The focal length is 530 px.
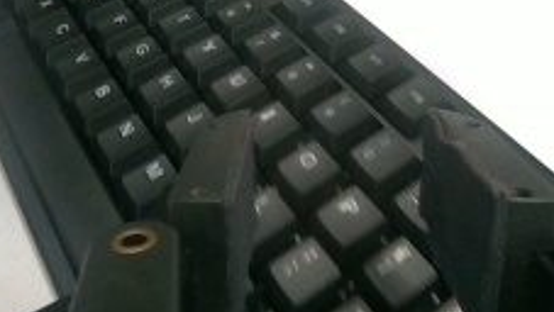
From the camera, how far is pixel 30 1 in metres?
0.204

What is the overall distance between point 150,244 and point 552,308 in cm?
5.3

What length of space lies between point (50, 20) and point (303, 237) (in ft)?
0.423

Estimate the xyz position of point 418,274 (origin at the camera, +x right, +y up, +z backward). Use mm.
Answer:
(34, -29, -130)

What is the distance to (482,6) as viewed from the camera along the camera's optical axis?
216 millimetres

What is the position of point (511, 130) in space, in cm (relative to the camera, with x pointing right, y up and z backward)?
(8.1, 0.9, -18.0)

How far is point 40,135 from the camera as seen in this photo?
0.168 metres

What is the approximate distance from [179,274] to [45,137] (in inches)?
4.77

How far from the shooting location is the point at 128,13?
0.637 feet

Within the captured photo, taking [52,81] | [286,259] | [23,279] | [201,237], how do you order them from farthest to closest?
[52,81]
[23,279]
[286,259]
[201,237]

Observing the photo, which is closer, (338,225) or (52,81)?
(338,225)

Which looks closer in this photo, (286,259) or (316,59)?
(286,259)

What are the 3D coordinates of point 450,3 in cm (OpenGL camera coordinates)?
(7.3, 6.4, -21.7)

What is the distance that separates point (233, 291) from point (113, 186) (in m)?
0.092

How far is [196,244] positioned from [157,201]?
0.080 m

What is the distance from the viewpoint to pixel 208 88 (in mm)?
170

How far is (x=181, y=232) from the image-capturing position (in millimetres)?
72

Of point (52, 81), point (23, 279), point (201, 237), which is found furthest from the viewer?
point (52, 81)

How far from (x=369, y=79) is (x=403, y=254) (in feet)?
0.192

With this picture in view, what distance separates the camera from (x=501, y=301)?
7.4cm

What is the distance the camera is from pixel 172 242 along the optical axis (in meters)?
0.068

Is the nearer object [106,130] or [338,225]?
[338,225]

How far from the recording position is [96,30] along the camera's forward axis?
7.54 inches
